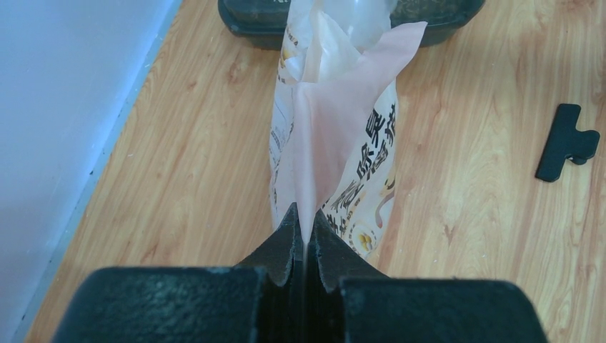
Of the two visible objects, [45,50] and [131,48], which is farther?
[131,48]

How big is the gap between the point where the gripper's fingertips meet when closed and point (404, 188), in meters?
0.267

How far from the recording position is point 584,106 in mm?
372

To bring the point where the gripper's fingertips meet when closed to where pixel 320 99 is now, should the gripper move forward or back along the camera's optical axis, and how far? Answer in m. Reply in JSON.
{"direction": "back", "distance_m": 0.035}

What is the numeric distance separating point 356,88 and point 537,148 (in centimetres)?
36.2

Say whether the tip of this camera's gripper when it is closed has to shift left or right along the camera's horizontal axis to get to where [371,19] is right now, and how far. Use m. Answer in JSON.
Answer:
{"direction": "right", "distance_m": 0.036}

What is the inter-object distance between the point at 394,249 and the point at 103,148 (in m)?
0.473

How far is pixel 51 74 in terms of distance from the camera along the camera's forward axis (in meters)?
0.406

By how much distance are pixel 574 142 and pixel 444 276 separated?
219 mm

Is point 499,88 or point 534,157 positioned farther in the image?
point 499,88

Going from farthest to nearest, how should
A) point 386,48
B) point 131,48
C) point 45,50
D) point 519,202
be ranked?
point 131,48 → point 45,50 → point 519,202 → point 386,48

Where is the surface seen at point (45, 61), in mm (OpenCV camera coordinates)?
(-340, -146, 395)

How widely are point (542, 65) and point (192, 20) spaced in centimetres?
52.7

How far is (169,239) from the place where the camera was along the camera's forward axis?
42.7 cm

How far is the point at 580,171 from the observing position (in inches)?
13.99

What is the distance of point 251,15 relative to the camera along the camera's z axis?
0.398 metres

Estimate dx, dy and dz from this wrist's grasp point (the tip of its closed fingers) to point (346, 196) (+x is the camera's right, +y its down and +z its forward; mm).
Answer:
(23, -5, 27)

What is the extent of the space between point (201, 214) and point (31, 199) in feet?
0.782

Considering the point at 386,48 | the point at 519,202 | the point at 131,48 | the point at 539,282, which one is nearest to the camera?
the point at 386,48

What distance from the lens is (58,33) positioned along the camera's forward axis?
401 millimetres

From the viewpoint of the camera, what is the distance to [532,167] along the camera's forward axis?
1.202ft

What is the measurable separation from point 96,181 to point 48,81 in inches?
6.22

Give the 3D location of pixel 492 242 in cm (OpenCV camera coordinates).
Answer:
(21.3, 7.9, 35.4)

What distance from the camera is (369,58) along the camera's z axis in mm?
127

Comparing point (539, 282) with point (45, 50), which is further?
point (45, 50)

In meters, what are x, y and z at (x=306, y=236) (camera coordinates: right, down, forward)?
(-0.001, 0.021, 0.102)

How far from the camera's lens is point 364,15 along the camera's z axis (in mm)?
168
